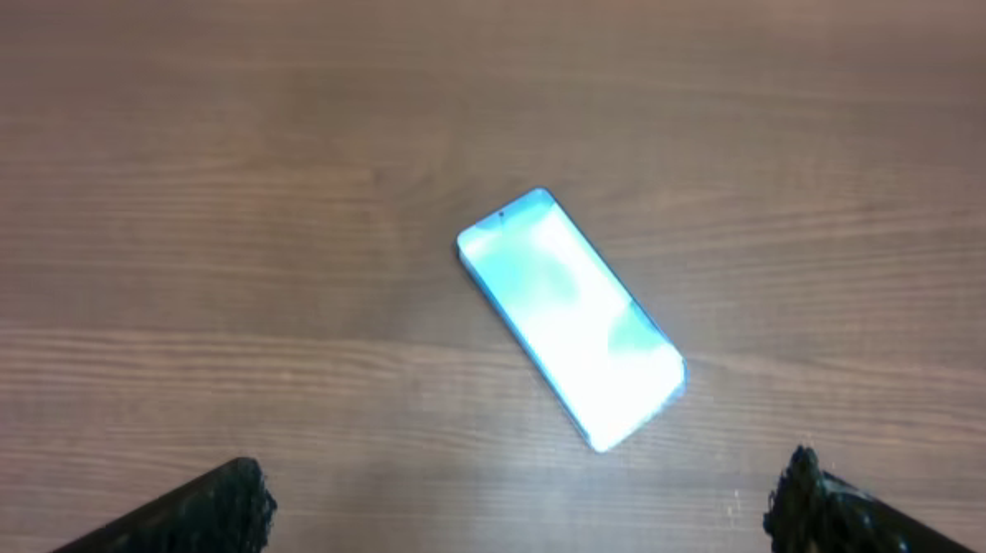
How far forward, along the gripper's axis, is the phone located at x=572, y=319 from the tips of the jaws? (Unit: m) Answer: roughly 0.222 meters
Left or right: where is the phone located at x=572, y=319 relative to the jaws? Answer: right
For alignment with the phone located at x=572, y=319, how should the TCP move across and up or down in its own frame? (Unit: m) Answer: 0.026 meters to the right, 0.086 meters down
